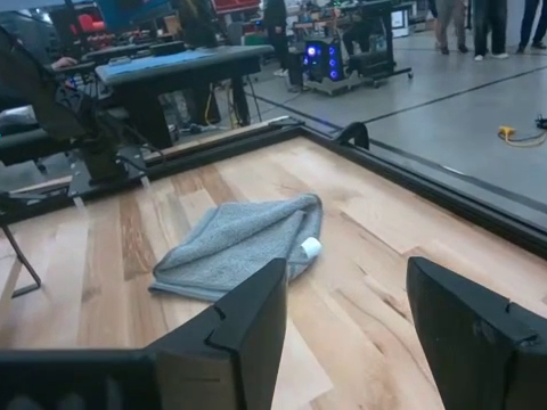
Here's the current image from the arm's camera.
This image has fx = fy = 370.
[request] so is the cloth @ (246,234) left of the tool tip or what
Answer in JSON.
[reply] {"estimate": true}
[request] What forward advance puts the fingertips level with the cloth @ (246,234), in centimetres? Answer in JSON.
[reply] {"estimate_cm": 28.9}
